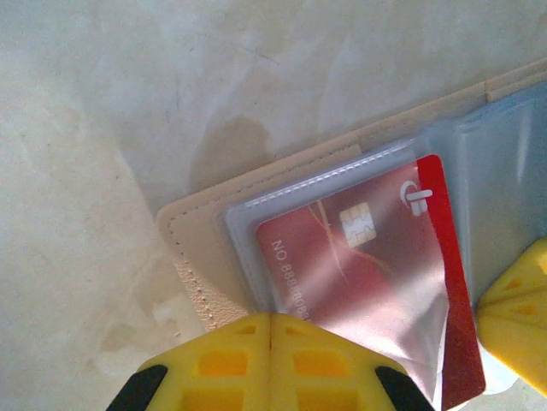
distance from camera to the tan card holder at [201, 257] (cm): 9.4
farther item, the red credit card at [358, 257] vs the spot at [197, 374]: red credit card at [358, 257]
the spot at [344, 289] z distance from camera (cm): 9.5
